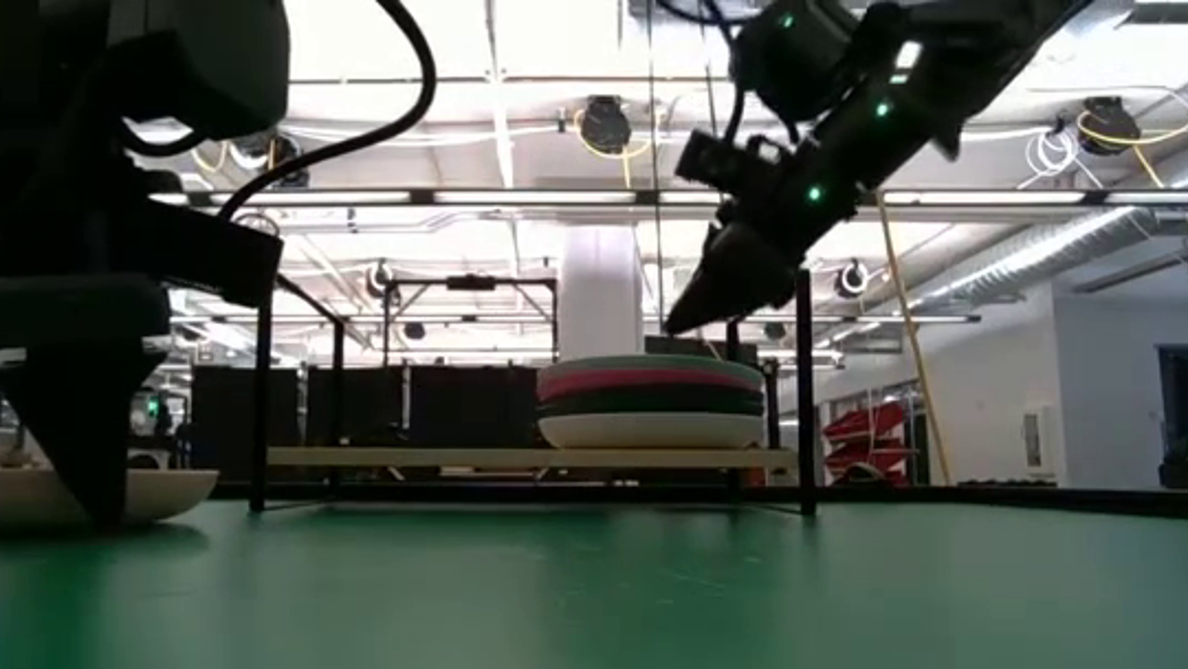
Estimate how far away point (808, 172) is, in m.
0.455
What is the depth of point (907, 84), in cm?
43.2
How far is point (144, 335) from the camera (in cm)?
22.9
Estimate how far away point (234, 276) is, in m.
0.305
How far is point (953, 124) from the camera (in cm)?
42.3
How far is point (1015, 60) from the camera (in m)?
0.412
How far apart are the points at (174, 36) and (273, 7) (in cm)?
5.1
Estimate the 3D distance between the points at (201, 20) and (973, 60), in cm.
41.9
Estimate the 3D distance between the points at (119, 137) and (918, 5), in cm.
42.9
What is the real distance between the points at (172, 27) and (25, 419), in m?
0.152
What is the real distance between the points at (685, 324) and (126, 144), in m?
0.358
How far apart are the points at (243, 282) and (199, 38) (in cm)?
10.2
